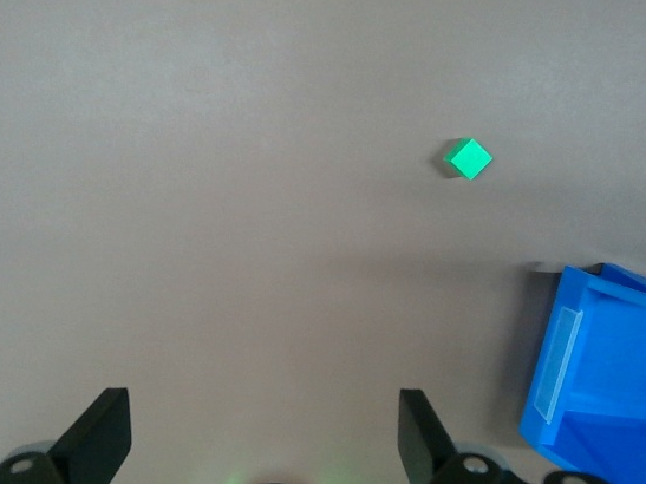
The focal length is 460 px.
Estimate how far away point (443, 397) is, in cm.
63.9
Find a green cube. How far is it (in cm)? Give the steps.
Position in the image: (468, 159)
Endpoints: (455, 170), (480, 145)
Span in the image = √((480 − 455)² + (170 − 145)²) = 35 px
Physical span ≈ 3.9 cm
Distance from the camera = focal length × physical span / span in the image = 460 × 3.9 / 35 = 51.3 cm
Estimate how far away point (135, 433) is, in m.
0.678
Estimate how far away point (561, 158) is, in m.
0.549
